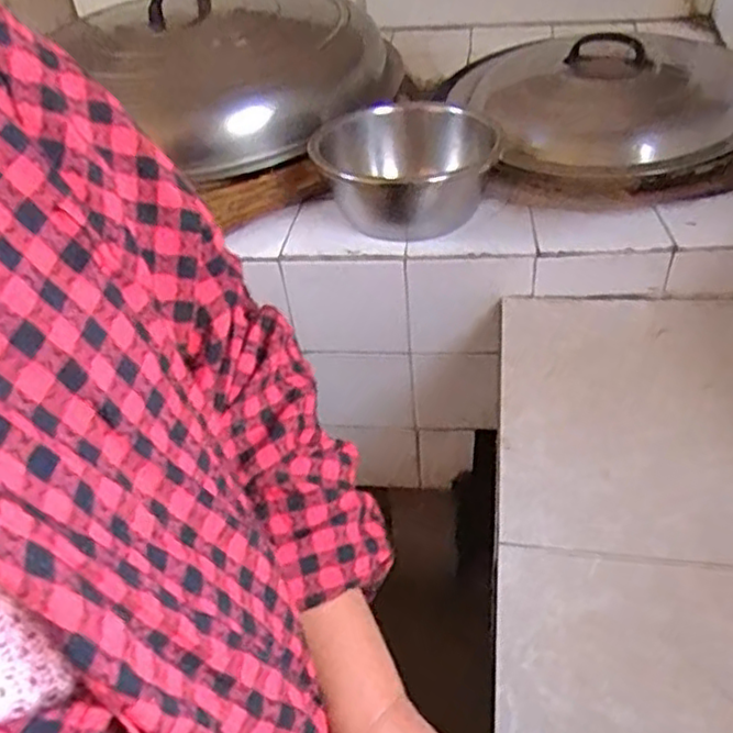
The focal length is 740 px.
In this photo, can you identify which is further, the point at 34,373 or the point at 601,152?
the point at 601,152

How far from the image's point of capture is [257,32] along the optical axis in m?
1.116

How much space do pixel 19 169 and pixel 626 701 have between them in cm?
52.7

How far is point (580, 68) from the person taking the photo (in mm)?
1066

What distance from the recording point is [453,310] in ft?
2.955

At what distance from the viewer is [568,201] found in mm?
913

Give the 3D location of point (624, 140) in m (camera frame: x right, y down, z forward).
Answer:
(0.328, -0.288, 0.938)

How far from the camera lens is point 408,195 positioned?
2.769 ft

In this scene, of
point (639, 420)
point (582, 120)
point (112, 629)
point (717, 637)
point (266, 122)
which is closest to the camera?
point (112, 629)

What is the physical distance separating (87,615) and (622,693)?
47.1 cm

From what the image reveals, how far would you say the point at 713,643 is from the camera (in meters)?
0.570

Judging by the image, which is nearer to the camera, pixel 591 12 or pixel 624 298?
pixel 624 298

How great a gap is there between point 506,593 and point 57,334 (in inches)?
18.52

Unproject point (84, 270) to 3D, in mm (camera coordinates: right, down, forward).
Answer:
(-92, -31, 242)

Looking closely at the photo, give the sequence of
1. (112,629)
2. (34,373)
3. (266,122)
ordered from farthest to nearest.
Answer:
(266,122) > (34,373) > (112,629)

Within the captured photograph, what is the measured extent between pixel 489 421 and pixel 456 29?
2.549 ft

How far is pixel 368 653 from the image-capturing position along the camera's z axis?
1.111 feet

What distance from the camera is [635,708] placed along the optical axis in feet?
1.755

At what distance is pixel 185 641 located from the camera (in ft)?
0.749

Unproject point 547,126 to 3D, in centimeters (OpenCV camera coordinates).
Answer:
(23.8, -31.5, 97.0)

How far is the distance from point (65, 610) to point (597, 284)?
30.57 inches

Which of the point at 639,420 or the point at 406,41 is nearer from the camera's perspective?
the point at 639,420

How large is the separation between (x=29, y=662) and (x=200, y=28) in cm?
111.5
